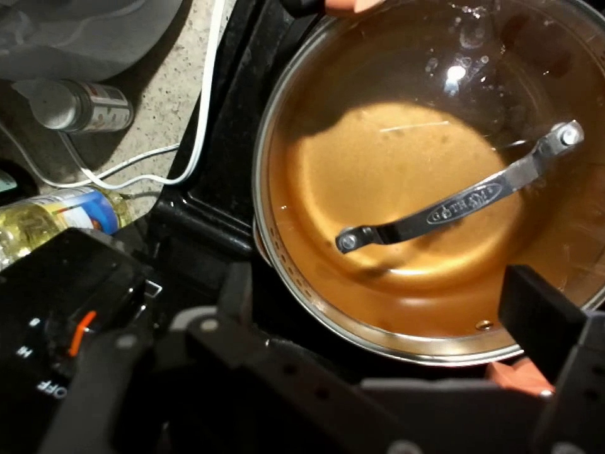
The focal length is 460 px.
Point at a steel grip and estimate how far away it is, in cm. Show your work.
Pixel: (462, 206)
Edge pixels: (344, 253), (584, 134)
Span in the image = √((584 − 344)² + (253 − 134)²) = 268 px
Physical span ≈ 13.5 cm
Depth = focal length × physical span ÷ span in the image = 460 × 13.5 ÷ 268 = 23.2 cm
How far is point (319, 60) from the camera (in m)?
0.28
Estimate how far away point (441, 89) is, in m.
0.36
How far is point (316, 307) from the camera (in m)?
0.29
